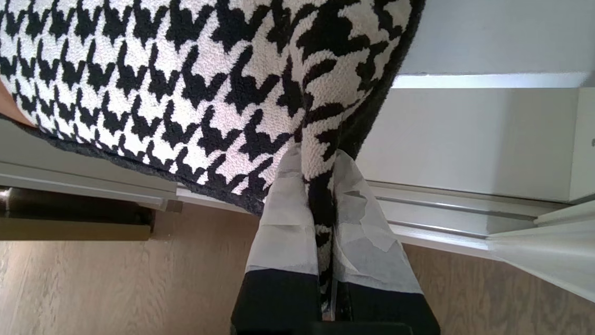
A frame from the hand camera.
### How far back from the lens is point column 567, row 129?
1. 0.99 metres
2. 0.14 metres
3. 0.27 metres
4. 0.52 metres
4

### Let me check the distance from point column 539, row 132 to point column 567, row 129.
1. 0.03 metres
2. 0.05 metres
1

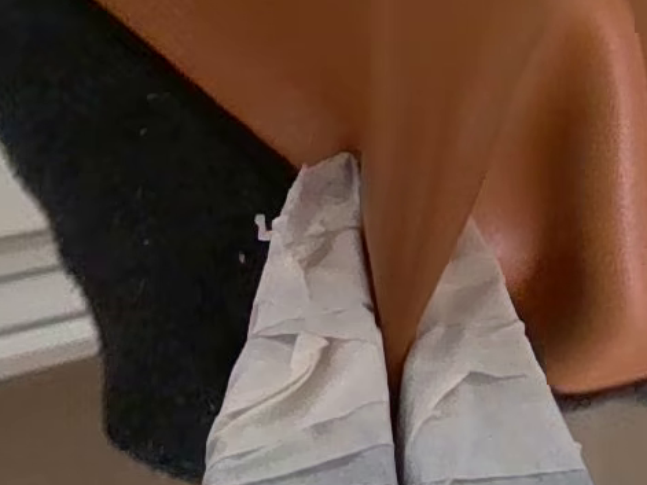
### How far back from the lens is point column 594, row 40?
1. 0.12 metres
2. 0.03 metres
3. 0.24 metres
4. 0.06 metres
1

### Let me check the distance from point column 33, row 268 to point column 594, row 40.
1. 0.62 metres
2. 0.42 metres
1

